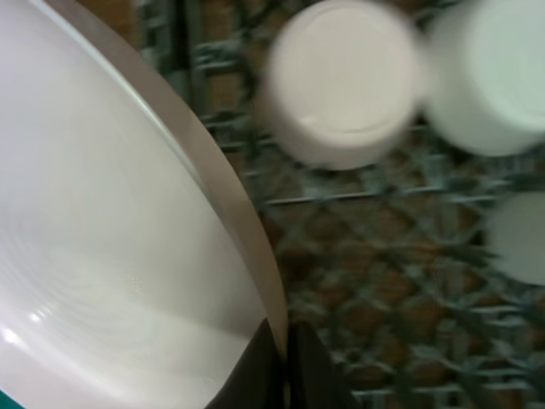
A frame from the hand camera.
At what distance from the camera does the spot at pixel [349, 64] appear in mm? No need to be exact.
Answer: 232 millimeters.
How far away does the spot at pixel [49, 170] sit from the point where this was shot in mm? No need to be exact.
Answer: 112 millimeters.
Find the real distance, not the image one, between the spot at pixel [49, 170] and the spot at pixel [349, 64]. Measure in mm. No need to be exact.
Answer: 184 millimeters.
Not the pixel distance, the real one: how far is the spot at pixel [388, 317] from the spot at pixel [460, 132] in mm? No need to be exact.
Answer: 162 millimeters.
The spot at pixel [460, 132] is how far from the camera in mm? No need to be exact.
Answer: 261 millimeters.
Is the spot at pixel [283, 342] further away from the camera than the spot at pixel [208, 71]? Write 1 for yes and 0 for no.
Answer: 0
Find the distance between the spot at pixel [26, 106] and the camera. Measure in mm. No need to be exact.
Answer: 103 millimeters.
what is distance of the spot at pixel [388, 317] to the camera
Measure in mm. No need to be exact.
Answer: 313 millimeters.
